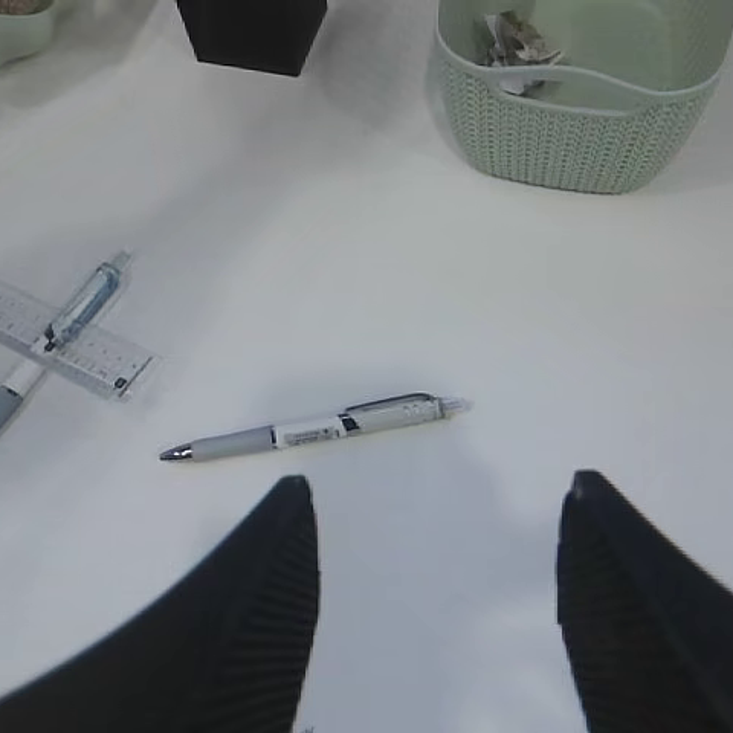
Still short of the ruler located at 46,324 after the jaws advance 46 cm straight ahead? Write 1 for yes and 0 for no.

0

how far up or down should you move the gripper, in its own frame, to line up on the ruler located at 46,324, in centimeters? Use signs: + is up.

-8.7

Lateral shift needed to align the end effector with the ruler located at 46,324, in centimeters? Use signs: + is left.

20.2

